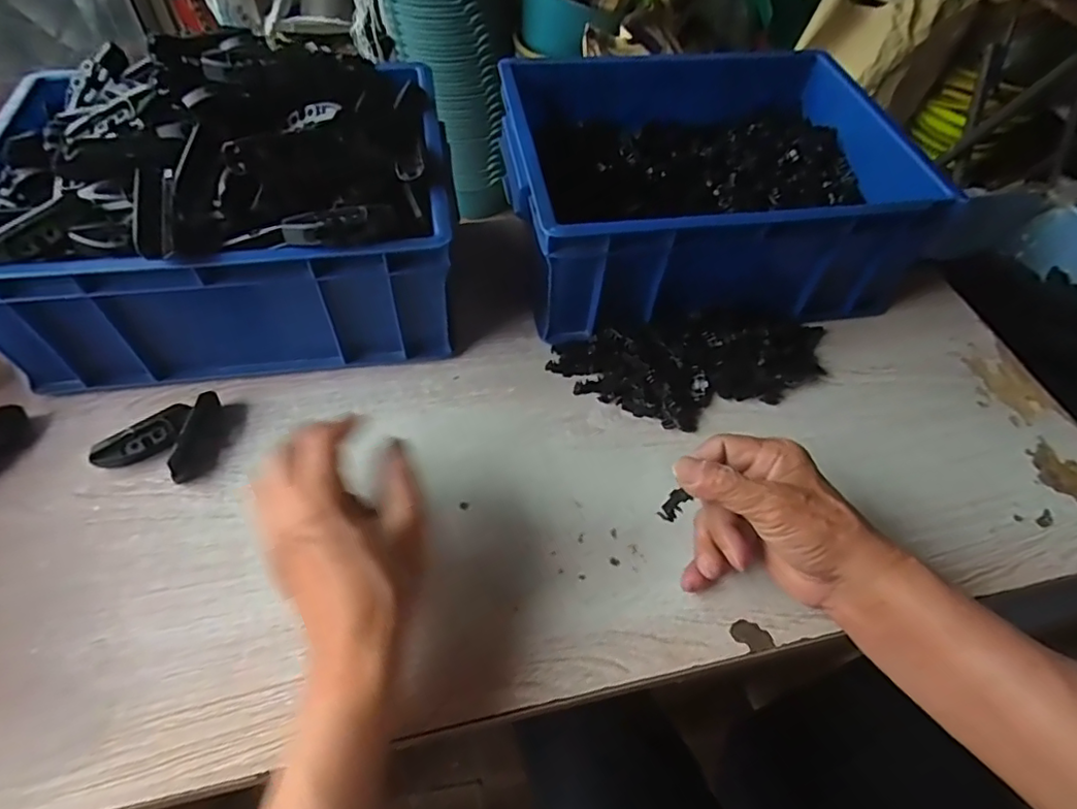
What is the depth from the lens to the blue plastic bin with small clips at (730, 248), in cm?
56.1
